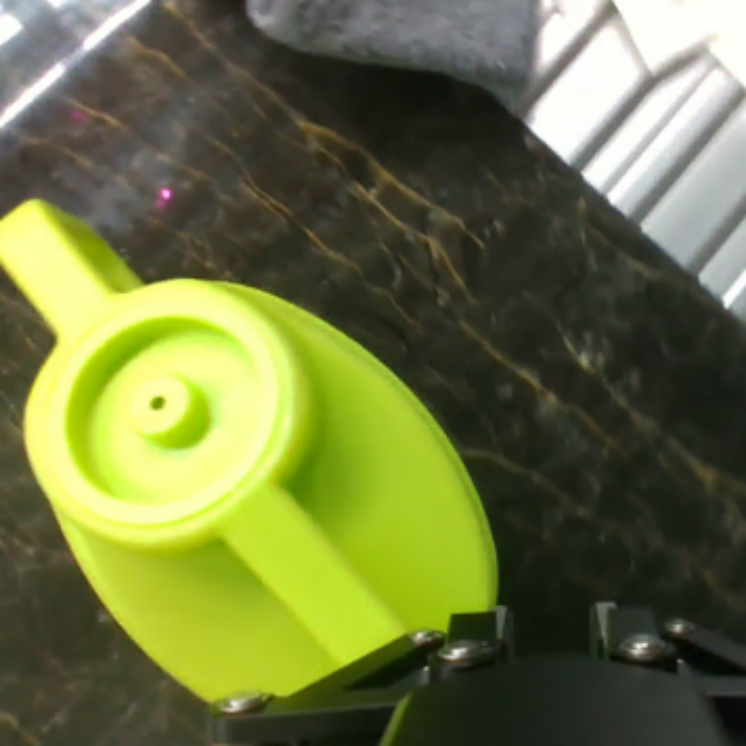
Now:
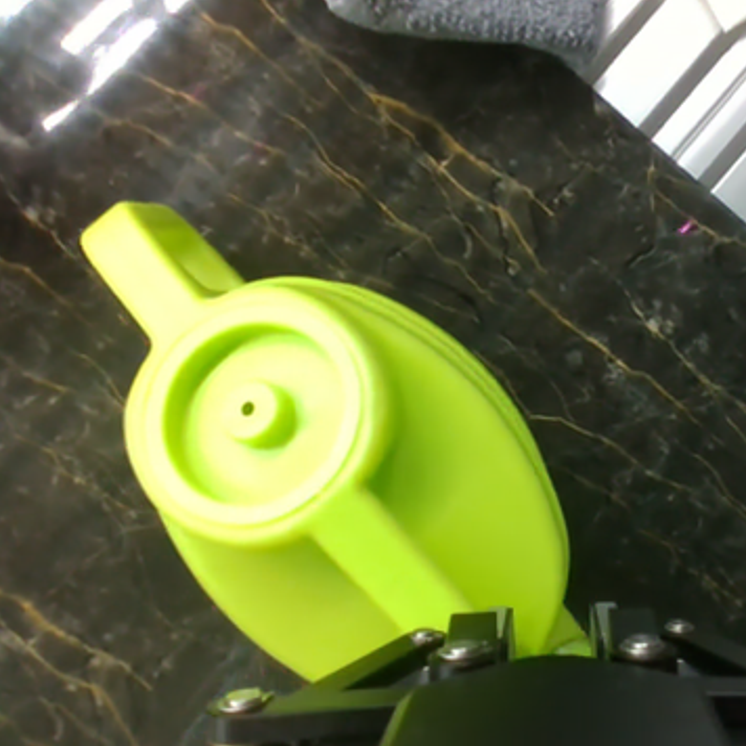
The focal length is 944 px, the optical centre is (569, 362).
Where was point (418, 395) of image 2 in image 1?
[342, 398]
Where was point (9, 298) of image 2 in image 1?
out of view
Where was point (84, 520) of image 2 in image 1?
out of view
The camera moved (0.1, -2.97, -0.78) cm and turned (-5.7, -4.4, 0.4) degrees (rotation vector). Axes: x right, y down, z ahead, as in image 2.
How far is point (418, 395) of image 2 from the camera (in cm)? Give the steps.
Match in image 1: (342, 398)
Lens distortion: small
Corrected for the turn = (342, 398) rotated by (5.7, 4.4, -0.4) degrees = (417, 305)
Shift in y = 305 - 395 = -90 px
Pixels from centre = 305 - 362 = -57 px
Depth = (focal length * move down - pixels from centre * move ahead) / shift = (944 * (-2.97) - (-57) * (-0.78)) / (-90) = (-2803.68 - 44.46) / (-90) = -2848.14 / (-90) = 31.6 cm
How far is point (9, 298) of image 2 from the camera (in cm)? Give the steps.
Match in image 1: out of view, so can't triangulate
Estimated depth: about 43.8 cm
